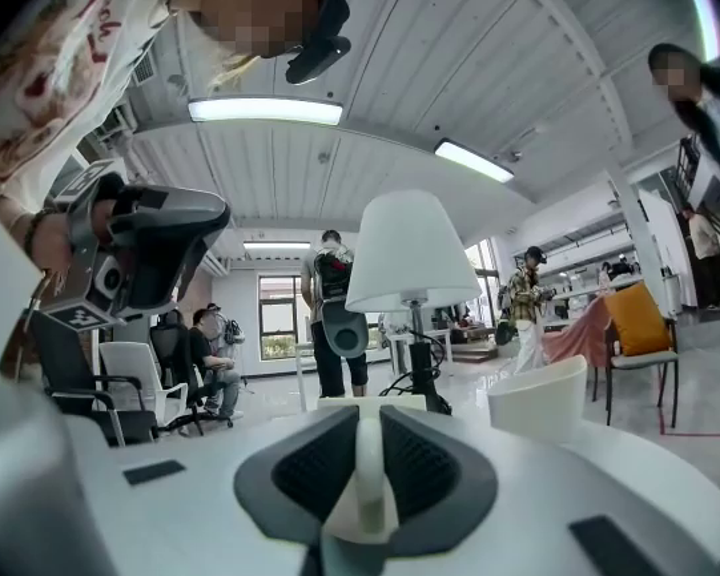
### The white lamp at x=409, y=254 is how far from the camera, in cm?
24.2 cm

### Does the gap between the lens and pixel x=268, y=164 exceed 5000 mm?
no

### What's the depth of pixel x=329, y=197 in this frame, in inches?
118.3 in

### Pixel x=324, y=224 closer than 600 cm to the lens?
yes

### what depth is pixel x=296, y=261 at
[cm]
535.5 cm

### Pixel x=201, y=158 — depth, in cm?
185.8 cm

